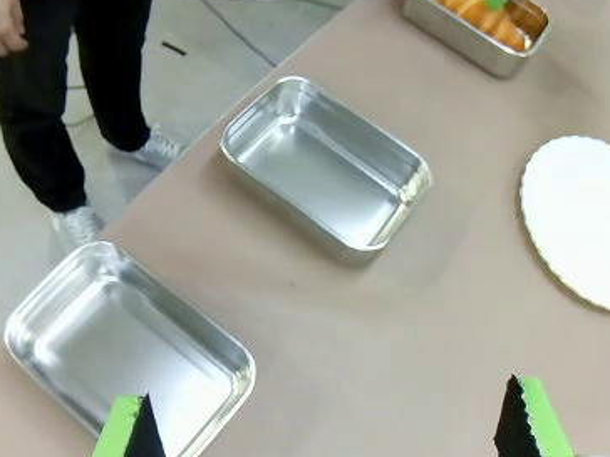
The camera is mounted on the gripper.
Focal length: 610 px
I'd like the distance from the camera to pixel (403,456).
498 mm
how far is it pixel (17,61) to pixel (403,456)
826 mm
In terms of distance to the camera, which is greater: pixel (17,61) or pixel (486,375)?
pixel (17,61)
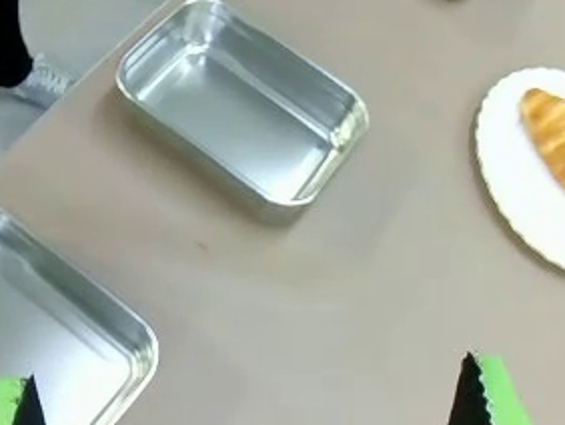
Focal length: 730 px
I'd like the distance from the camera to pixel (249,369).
521 mm
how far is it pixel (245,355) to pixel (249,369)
11 mm
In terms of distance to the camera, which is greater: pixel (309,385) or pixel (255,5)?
pixel (255,5)
